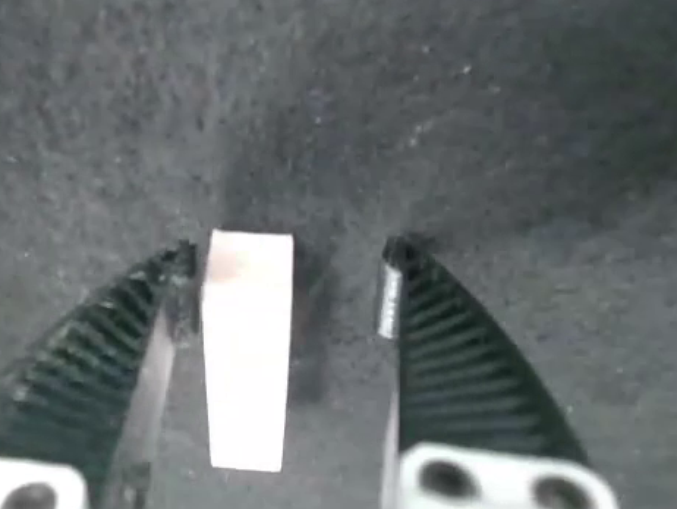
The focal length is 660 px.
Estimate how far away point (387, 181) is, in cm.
11.8
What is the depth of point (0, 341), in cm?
15.4
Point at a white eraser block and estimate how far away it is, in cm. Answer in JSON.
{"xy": [248, 348], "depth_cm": 12.2}
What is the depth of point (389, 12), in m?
0.100
